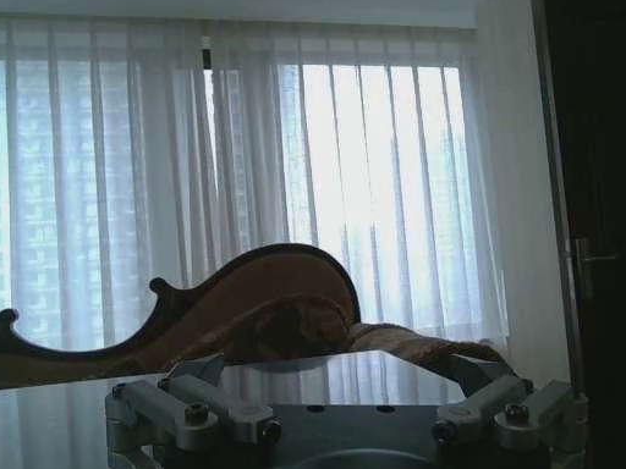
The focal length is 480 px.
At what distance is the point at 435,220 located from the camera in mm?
2744

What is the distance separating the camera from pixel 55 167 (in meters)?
2.369

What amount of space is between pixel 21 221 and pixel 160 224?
2.128 feet

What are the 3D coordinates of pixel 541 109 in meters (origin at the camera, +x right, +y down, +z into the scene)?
(0.916, -0.503, 1.922)

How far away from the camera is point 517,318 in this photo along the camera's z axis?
85.65 inches

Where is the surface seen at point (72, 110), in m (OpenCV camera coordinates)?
(-1.206, -0.623, 2.418)

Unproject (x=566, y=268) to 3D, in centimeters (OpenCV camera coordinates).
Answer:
(96.9, 12.9, 180.5)

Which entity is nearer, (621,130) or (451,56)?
(621,130)

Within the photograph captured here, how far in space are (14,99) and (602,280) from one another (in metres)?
2.750

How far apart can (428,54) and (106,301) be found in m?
2.263

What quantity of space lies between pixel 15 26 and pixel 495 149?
2436 millimetres

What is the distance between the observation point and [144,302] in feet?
7.817

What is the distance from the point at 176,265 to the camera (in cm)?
243.9

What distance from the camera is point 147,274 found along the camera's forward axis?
2.399 m

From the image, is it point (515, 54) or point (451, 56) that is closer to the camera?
point (515, 54)

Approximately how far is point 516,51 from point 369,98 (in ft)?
2.903

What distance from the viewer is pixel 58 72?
7.952 ft

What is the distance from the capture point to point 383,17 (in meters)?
2.533

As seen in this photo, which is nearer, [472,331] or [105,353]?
[105,353]

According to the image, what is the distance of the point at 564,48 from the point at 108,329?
234.9 cm

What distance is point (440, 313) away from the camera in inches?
105.22
